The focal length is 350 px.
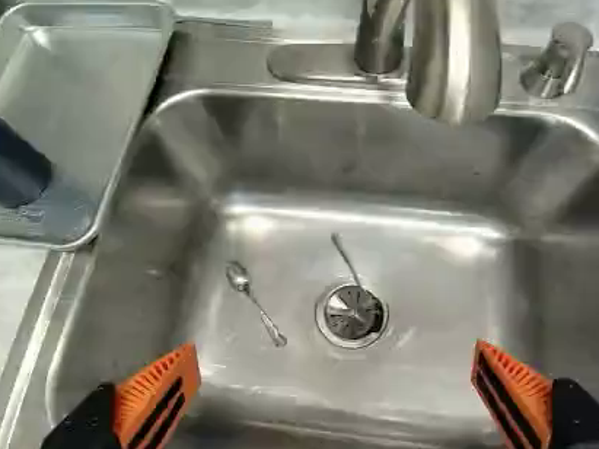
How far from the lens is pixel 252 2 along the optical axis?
0.477m

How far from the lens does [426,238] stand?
0.548 metres

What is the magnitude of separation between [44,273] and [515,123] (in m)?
0.523

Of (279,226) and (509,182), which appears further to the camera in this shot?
(279,226)

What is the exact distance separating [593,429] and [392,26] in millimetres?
356

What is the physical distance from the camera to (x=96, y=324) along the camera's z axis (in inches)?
13.29

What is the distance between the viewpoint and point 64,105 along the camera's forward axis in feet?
1.497

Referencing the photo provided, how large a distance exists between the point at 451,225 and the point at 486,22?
0.408 m

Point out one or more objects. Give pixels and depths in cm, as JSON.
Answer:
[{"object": "faucet handle", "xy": [560, 59], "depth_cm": 36.1}, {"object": "metal tray", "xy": [77, 59], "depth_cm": 49.2}, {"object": "steel sink", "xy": [436, 257], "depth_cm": 53.7}, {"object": "spoon", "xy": [242, 280], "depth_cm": 55.1}]

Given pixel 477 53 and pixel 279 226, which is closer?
pixel 477 53

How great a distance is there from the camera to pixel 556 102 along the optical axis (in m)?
0.388

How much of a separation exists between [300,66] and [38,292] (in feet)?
1.203

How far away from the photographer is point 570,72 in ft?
1.200

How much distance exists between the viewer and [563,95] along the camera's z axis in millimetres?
390

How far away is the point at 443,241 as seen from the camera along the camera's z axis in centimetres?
54.2

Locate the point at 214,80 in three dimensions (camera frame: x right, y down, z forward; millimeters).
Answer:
(-99, -169, 455)

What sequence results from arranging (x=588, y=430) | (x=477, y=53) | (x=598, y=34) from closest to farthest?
1. (x=588, y=430)
2. (x=477, y=53)
3. (x=598, y=34)

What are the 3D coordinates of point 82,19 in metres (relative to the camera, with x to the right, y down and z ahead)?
(-0.276, -0.259, 0.509)
